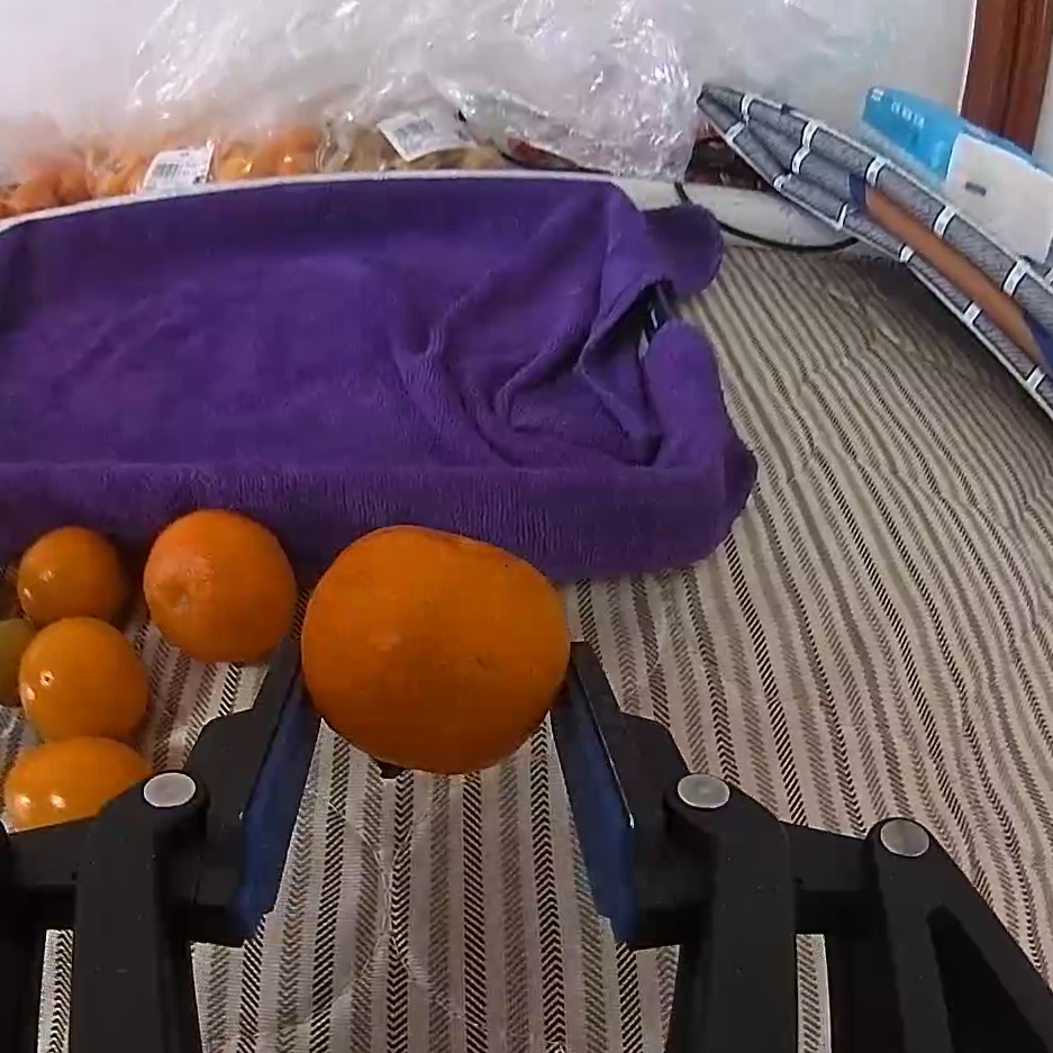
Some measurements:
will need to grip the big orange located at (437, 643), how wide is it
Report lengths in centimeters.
4.1
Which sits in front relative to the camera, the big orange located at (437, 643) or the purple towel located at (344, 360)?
big orange
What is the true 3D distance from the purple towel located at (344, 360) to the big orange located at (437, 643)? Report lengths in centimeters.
18.0
